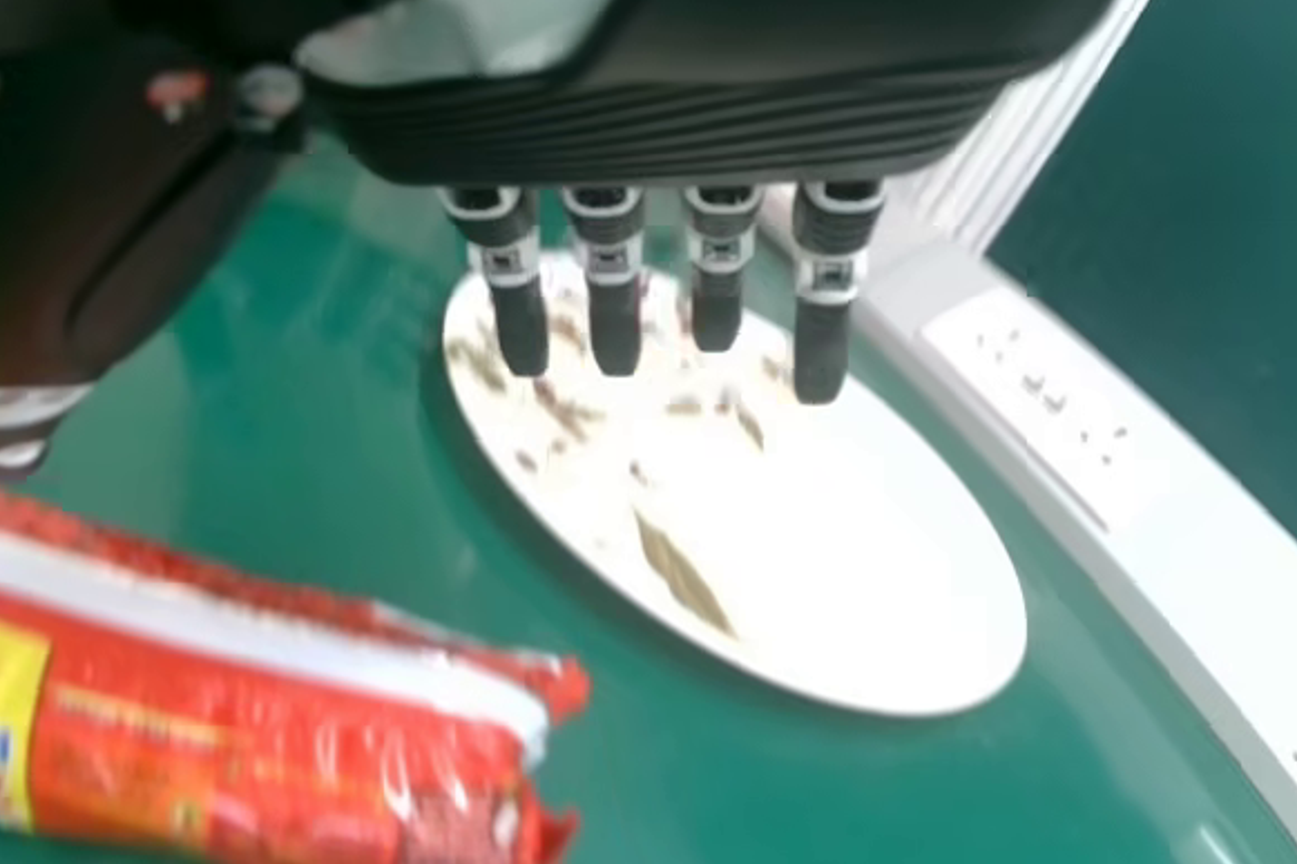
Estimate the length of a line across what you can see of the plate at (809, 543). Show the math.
Actual size ≈ 27.8 cm
Edge pixels: (454, 297), (1015, 671)
Size in pixels = √((1015 - 454)² + (671 - 297)²) = 674 px
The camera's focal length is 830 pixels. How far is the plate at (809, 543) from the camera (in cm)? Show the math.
Distance from the camera = focal length × actual size / size in pixels = 830 × 27.8 / 674 = 34.2 cm
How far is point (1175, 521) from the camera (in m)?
0.462
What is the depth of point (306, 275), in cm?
33.2
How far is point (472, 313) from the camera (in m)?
0.340
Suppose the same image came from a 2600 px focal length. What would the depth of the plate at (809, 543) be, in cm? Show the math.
Distance from the camera = focal length × actual size / size in pixels = 2600 × 27.8 / 674 = 107.2 cm
